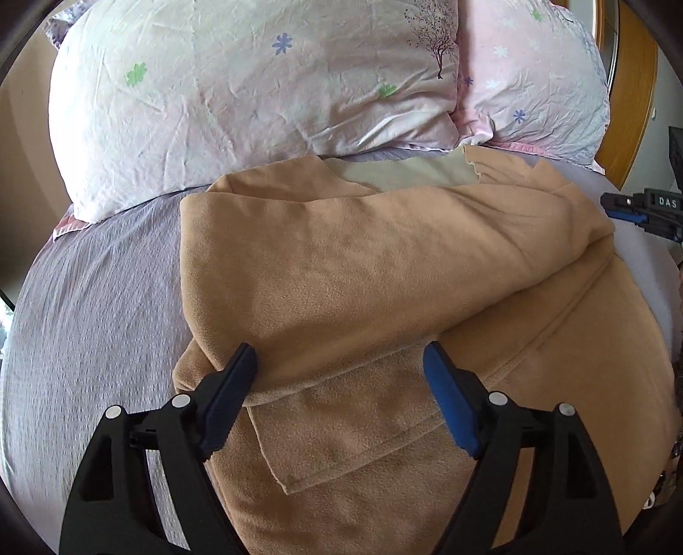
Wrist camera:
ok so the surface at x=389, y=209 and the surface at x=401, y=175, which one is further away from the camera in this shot the surface at x=401, y=175
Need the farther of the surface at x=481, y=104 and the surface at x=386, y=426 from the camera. the surface at x=481, y=104
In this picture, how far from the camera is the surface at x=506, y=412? 6.3 centimetres
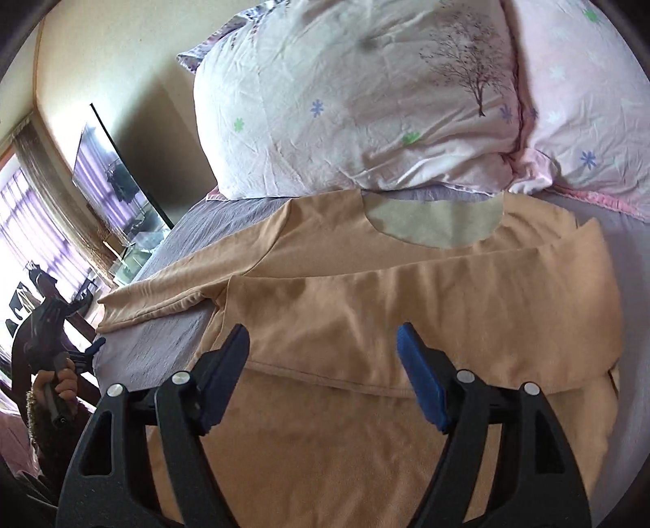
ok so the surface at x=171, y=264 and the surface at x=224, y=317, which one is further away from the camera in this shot the surface at x=171, y=264
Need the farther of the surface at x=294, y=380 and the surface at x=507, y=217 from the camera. the surface at x=507, y=217
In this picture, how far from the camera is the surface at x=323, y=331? 21.5 centimetres
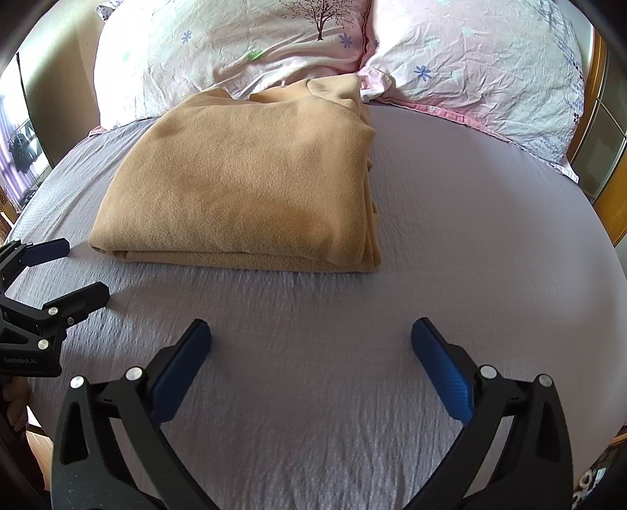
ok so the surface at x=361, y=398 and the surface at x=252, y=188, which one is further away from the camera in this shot the surface at x=252, y=188
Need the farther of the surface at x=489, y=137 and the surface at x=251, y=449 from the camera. the surface at x=489, y=137
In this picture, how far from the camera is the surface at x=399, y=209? 17.1 centimetres
